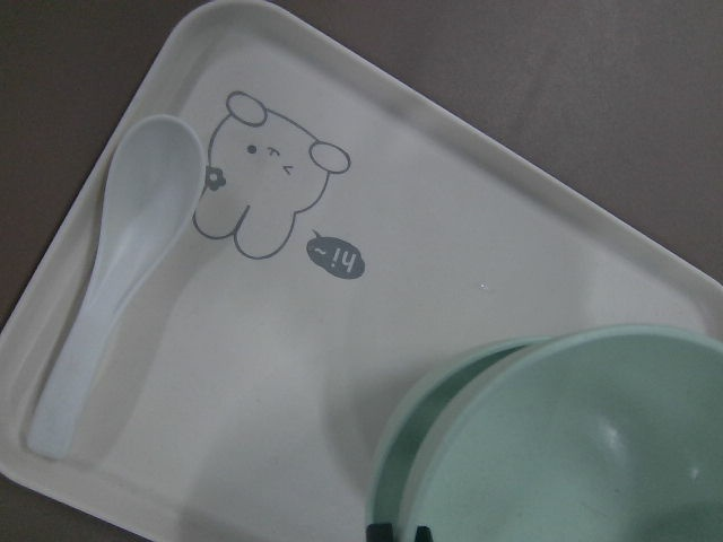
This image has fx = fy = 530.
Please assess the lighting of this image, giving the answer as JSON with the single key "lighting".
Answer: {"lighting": "dim"}
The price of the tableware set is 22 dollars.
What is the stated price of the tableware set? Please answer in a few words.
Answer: 22 dollars
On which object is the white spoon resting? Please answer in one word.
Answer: Tray
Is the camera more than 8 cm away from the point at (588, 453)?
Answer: yes
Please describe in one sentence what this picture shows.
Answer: The picture shows a pale tray decorated with a cartoon animal, holding a white spoon and two nested light green bowls, on a dark brownish surface.
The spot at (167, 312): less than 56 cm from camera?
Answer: yes
